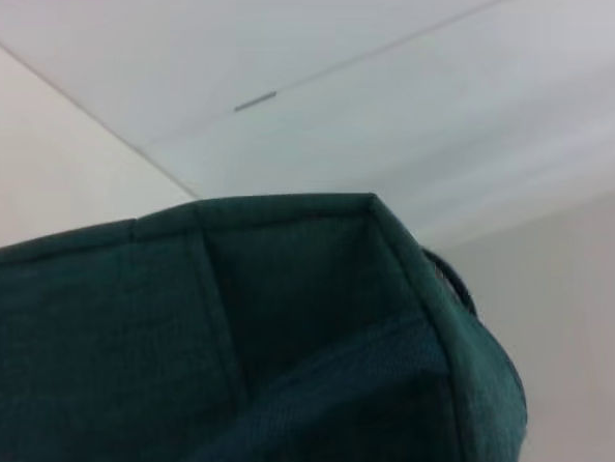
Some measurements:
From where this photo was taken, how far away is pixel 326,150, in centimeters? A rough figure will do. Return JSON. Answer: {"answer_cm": 73}
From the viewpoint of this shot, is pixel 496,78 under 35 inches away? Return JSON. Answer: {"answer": true}
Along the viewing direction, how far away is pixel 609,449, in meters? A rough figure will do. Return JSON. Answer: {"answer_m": 1.50}
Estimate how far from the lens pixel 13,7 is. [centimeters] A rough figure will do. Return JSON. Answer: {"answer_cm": 38}
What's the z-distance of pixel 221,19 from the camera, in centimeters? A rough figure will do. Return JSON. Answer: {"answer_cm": 45}
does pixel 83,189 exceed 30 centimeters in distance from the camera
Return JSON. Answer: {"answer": true}
